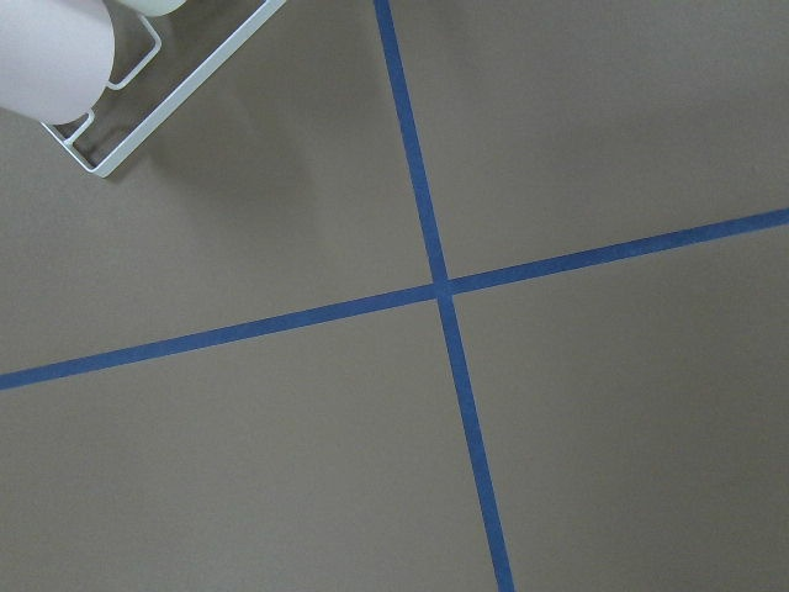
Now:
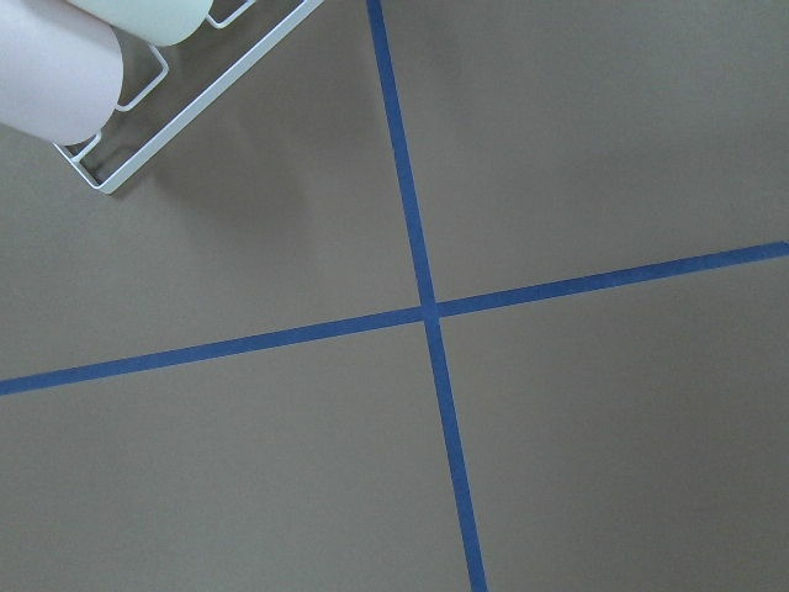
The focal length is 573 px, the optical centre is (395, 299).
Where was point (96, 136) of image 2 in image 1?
[89, 116]
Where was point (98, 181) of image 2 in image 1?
[92, 164]
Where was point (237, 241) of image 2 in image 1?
[239, 222]
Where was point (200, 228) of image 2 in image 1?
[200, 210]
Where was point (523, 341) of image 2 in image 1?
[540, 316]
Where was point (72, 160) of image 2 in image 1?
[64, 143]
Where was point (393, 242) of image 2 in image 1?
[402, 218]
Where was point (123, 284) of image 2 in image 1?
[123, 270]
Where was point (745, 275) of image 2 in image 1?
[769, 241]
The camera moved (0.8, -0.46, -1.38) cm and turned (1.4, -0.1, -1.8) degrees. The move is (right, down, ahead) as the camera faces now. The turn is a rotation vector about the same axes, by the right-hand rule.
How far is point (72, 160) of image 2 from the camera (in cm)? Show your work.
In image 1: (64, 143)
Lens distortion: small
With the camera's turn undone = (64, 143) rotated by (-1.4, 0.1, 1.8) degrees = (72, 148)
Shift in y = 148 - 160 = -12 px
Pixels from centre = 148 - 299 = -151 px
Depth = (focal length * move down - pixels from centre * move ahead) / shift = (573 * (-0.46) - (-151) * (-1.38)) / (-12) = (-263.58 - 208.38) / (-12) = -471.96 / (-12) = 39.3 cm
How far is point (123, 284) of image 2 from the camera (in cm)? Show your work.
In image 1: (123, 270)
Lens distortion: small
With the camera's turn undone = (123, 270) rotated by (-1.4, 0.1, 1.8) degrees = (125, 276)
Shift in y = 276 - 284 = -8 px, too small to triangulate
Estimated depth ≈ 39.2 cm
